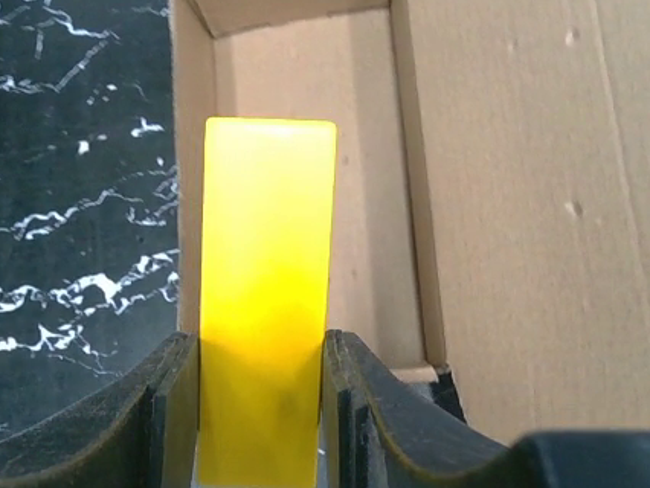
Question: Find the depth of the spot at x=415, y=353.
Answer: 258 mm

Question: Could you estimate how far the spot at x=160, y=385 is from the camera?
Answer: 108 mm

Question: How far away does the spot at x=70, y=133 sit from the point where this was shot?
Answer: 304 mm

Question: Between the spot at x=426, y=447 and the spot at x=547, y=310, which is nearer the lens?
Answer: the spot at x=426, y=447

Question: Depth estimate for the spot at x=638, y=90, please.
Answer: 179 mm

Question: What's the distance from my viewpoint to the spot at x=156, y=380?
Answer: 109 mm

Question: Please compute the straight-line distance between the spot at x=638, y=90 and the spot at x=426, y=447.
Answer: 147 mm

